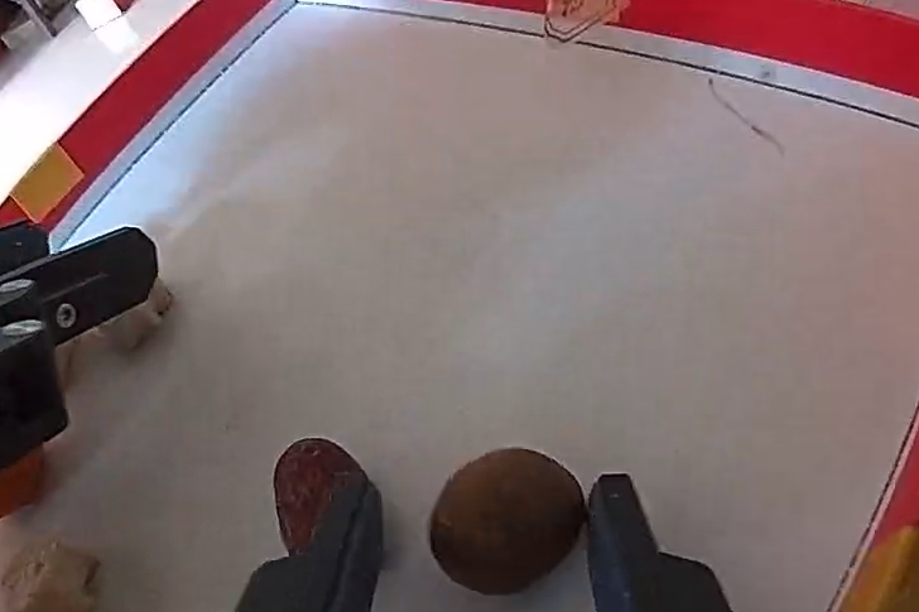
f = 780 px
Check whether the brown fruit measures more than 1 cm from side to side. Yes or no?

Yes

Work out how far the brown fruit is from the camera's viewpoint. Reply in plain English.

Relative to the camera, the brown fruit sits at a depth of 11.6 cm.

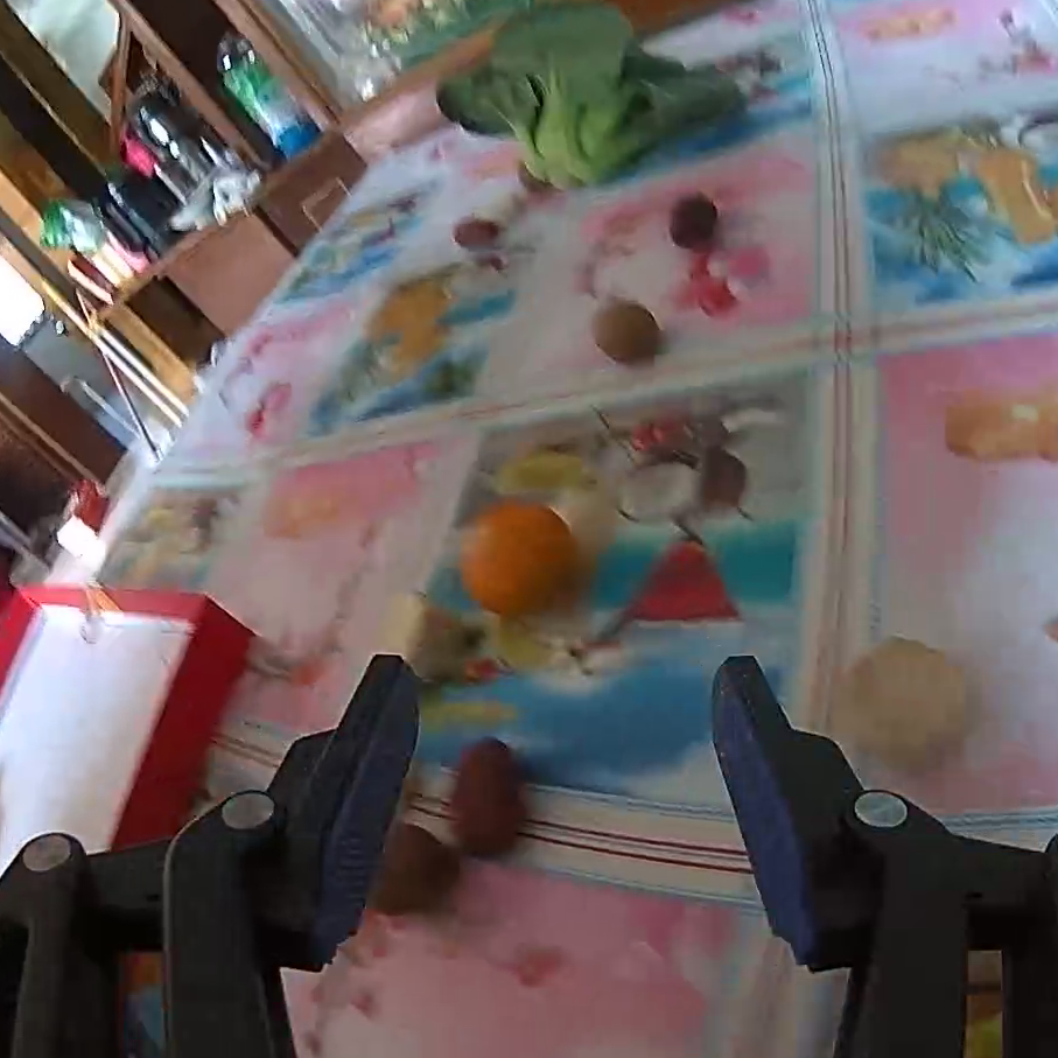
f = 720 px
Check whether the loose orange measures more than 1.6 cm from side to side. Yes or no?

Yes

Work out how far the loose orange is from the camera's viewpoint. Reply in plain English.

Relative to the camera, the loose orange sits at a depth of 18.8 cm.

